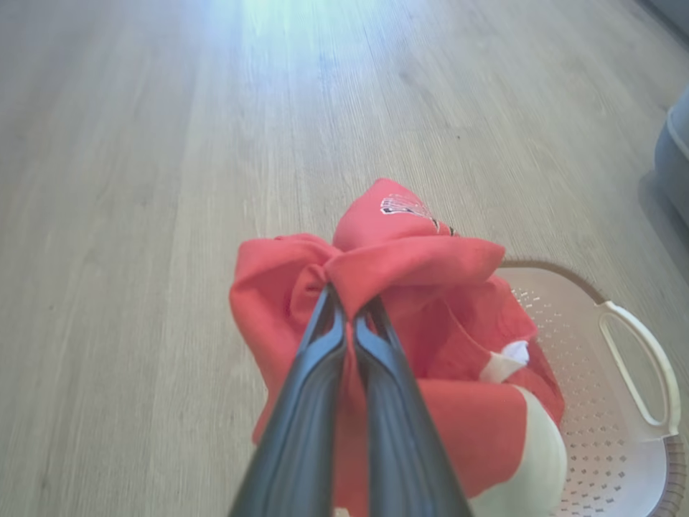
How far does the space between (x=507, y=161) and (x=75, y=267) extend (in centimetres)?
70.8

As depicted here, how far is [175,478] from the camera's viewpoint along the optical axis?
0.388 meters

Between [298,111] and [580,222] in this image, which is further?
[298,111]

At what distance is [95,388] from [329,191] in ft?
1.350

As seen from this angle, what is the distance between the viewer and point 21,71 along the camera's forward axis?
0.727 meters

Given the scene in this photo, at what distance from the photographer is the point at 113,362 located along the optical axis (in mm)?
448

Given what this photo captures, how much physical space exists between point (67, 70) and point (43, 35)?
18.0 cm

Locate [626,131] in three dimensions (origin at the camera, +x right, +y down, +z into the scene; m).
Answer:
(0.560, -0.252, 0.649)

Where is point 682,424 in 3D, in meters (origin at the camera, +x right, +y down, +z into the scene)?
(0.415, 0.206, 0.401)

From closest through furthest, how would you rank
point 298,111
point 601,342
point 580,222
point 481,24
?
point 601,342 < point 580,222 < point 298,111 < point 481,24

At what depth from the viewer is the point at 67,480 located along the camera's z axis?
1.274 ft

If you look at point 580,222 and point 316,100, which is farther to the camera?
point 316,100

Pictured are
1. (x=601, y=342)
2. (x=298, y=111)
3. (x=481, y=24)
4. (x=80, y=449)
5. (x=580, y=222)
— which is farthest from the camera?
(x=481, y=24)

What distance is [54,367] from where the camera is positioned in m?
0.446

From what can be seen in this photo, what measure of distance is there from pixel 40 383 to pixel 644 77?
1.247 metres

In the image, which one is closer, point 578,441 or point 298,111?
point 578,441

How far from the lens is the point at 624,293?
48.5 centimetres

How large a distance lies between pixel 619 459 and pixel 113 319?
586 millimetres

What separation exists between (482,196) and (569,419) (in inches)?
13.64

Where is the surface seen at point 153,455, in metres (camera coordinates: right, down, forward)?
(-0.213, 0.220, 0.399)

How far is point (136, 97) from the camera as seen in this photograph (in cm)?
68.5

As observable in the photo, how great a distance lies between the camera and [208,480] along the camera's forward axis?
38.7 centimetres

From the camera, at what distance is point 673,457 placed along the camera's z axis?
0.250m
